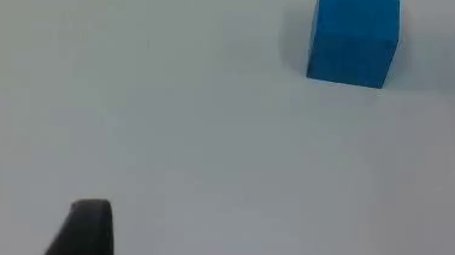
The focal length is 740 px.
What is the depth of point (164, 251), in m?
0.42
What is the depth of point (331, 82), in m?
0.49
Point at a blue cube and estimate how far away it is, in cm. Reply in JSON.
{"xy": [356, 31], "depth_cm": 45.1}
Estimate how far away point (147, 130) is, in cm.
47.3
